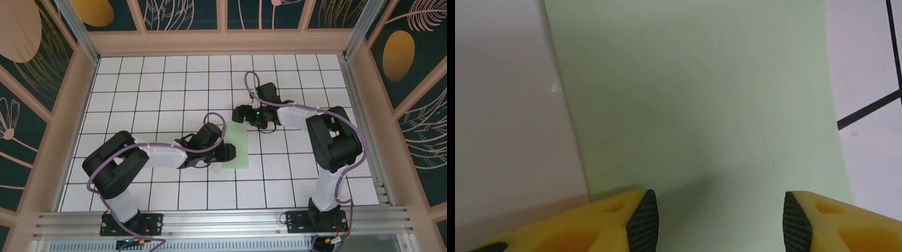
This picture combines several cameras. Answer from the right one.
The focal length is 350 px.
Say the move that gets the fingers lined up with the flat paper located at 690,42.
[A] 0.009 m left, then 0.036 m up
[B] 0.009 m left, then 0.036 m down
-> A
How far ahead, along the approach direction, is the flat paper located at 690,42 from the gripper fingers?
-> 0.029 m.
